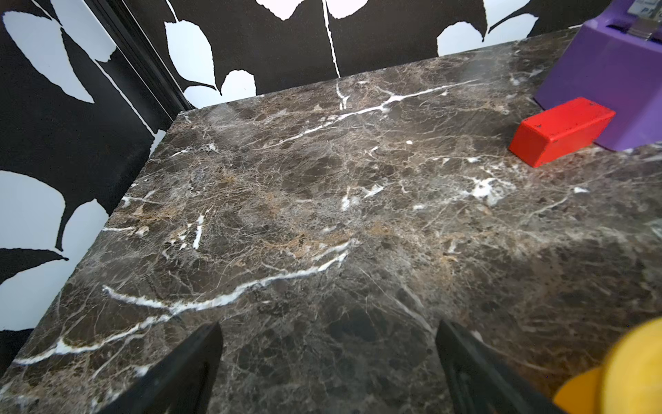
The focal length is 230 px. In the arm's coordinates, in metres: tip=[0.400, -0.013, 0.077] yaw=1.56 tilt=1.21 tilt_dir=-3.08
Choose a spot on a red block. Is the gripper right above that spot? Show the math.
Red block: at (562, 130)
Spot straight below the gripper: (346, 363)
Gap right in the image ≈ 0.181 m
Gap up in the image ≈ 0.130 m
Image right, in the arm's axes = (cos(yaw), sin(yaw)) = (cos(1.56), sin(1.56)) = (0.011, 1.000)
Image up, in the arm's axes = (-sin(yaw), cos(yaw)) = (-1.000, 0.011)
Move = gap right · image right + gap up · image up = 0.181 · (0.011, 1.000) + 0.130 · (-1.000, 0.011) = (-0.128, 0.182) m
New position = tip + move = (0.400, -0.013) + (-0.128, 0.182) = (0.272, 0.169) m
Length of the move = √((-0.128)² + 0.182²) = 0.223 m
Lined up (within 0.02 m)? 0.223 ≥ 0.02, so no
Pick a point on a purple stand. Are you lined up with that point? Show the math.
Purple stand: at (594, 62)
Spot straight below the gripper: (346, 363)
Gap right in the image ≈ 0.222 m
Gap up in the image ≈ 0.178 m
Image right, in the arm's axes = (cos(yaw), sin(yaw)) = (cos(1.56), sin(1.56)) = (0.011, 1.000)
Image up, in the arm's axes = (-sin(yaw), cos(yaw)) = (-1.000, 0.011)
Move = gap right · image right + gap up · image up = 0.222 · (0.011, 1.000) + 0.178 · (-1.000, 0.011) = (-0.176, 0.224) m
New position = tip + move = (0.400, -0.013) + (-0.176, 0.224) = (0.224, 0.211) m
Length of the move = √((-0.176)² + 0.224²) = 0.285 m
Lined up (within 0.02 m)? 0.285 ≥ 0.02, so no
